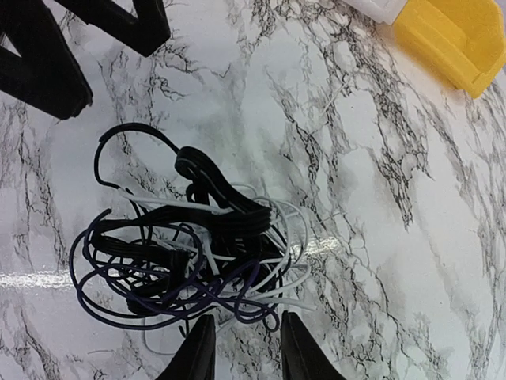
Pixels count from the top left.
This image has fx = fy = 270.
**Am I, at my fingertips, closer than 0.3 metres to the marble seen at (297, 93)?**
Yes.

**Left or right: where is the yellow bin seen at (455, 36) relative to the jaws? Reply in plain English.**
The side of the gripper that the yellow bin seen at (455, 36) is on is the right.

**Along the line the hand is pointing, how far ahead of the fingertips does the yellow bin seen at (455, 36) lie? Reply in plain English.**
To be level with the yellow bin seen at (455, 36), the gripper must still advance 0.266 metres.

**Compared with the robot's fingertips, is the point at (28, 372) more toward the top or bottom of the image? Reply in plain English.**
The point at (28, 372) is nearer the bottom of the image than the robot's fingertips.

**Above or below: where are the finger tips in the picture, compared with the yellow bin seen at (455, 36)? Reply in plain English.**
The finger tips appear below the yellow bin seen at (455, 36) in the picture.

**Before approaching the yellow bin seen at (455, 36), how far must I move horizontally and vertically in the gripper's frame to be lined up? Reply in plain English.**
To center the yellow bin seen at (455, 36) on the tool axis, the gripper moves 0.295 metres right and 0.165 metres up.

